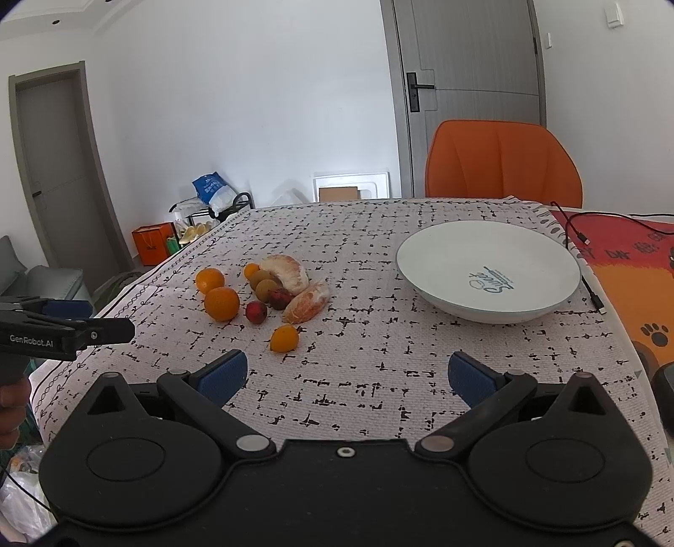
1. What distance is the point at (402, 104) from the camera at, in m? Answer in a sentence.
From where the picture was taken, the point at (402, 104) is about 1.54 m away.
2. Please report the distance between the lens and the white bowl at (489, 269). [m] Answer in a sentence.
The white bowl at (489, 269) has a depth from the camera of 0.35 m.
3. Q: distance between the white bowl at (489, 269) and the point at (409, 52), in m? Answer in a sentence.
In the real scene, the white bowl at (489, 269) and the point at (409, 52) are separated by 1.60 m, point to point.
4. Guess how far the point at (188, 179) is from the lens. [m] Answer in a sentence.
The distance from the camera to the point at (188, 179) is 2.07 m.
